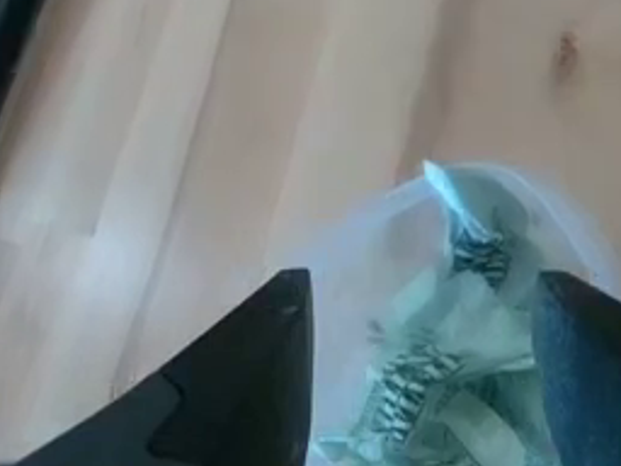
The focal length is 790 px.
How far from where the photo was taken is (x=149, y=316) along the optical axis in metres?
0.292

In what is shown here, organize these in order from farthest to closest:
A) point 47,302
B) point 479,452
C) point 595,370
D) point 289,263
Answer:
point 47,302, point 289,263, point 479,452, point 595,370

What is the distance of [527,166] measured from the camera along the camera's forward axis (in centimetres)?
22.7

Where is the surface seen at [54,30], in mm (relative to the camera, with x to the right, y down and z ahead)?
(-124, -99, 382)

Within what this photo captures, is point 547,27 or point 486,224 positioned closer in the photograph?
point 486,224

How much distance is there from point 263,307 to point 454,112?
0.549 ft

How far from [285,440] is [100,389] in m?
0.225

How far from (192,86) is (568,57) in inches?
6.02

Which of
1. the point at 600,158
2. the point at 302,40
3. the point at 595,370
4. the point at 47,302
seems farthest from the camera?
the point at 47,302

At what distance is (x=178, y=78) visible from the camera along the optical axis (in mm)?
323

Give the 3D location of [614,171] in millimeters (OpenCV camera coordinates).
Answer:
(84, -17, 212)

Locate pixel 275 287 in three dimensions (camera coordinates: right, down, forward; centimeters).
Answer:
(-0.4, 0.7, 10.1)

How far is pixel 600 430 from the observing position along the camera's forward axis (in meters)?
0.084

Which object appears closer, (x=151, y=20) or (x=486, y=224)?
(x=486, y=224)

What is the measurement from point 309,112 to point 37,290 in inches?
5.48

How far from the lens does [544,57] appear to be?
234 mm

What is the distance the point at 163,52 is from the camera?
0.333 meters

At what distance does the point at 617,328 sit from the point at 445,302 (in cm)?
9.3

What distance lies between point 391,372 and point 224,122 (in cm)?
15.3

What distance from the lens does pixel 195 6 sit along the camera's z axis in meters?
0.331

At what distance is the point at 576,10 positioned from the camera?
232mm

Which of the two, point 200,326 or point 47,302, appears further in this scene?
point 47,302

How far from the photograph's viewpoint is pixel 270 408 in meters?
0.078
